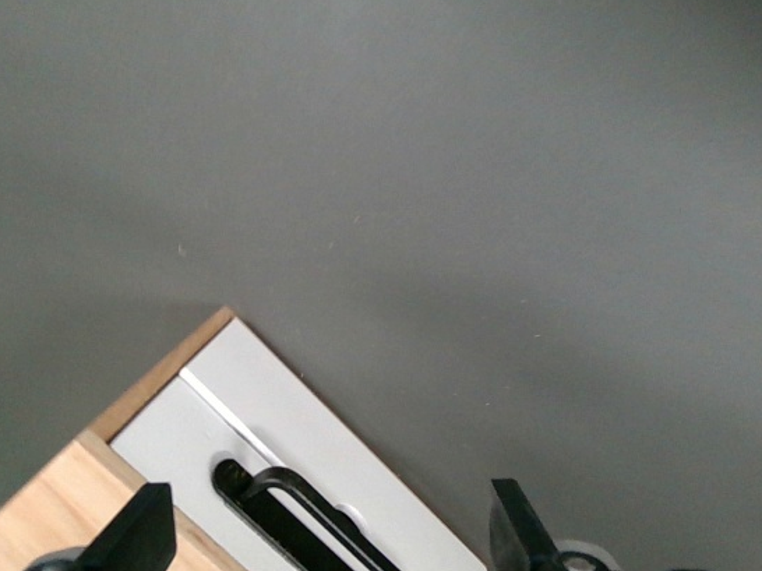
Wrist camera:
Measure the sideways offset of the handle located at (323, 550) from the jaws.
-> 17 mm left.
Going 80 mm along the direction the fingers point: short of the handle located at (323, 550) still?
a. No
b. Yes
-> b
